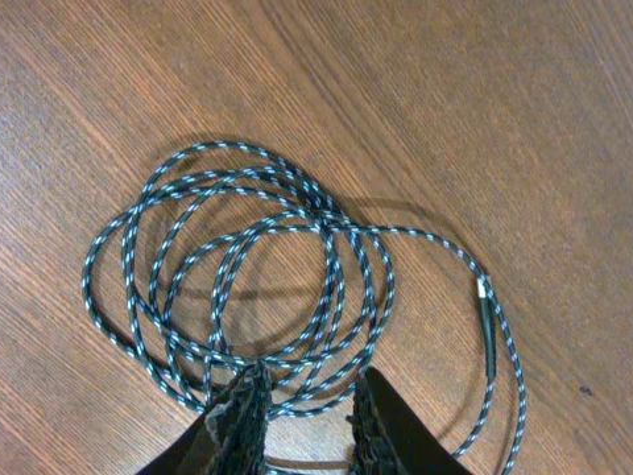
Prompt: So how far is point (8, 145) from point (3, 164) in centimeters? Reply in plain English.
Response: A string stretched from point (8, 145) to point (3, 164) would measure 1 centimetre.

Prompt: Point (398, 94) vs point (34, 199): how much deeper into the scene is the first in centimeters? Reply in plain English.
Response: The depth of point (398, 94) exceeds that of point (34, 199) by 4 centimetres.

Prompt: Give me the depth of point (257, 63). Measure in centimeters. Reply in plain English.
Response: Point (257, 63) appears at a camera distance of 23 centimetres.

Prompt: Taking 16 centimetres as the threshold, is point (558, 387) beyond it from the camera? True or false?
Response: true

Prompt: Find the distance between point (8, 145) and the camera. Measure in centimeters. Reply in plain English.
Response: Point (8, 145) is at a depth of 21 centimetres.

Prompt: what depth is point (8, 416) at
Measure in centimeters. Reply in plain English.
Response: The depth of point (8, 416) is 22 centimetres.

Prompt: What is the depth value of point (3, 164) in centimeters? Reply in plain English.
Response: The range from the camera to point (3, 164) is 21 centimetres.

